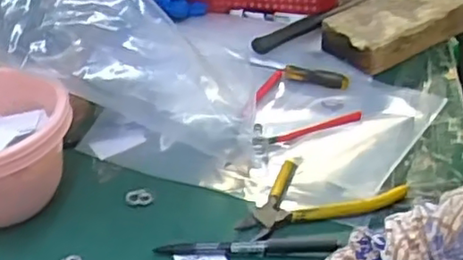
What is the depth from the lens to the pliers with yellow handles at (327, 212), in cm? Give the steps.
Edge pixels: (234, 228), (407, 186)
Physical size across the view ≈ 15.9 cm
Size in the image = √((407 − 234)² + (228 − 186)²) = 178 px
Focal length ≈ 630 px
Distance = focal length × physical size / size in the image = 630 × 15.9 / 178 = 56.3 cm
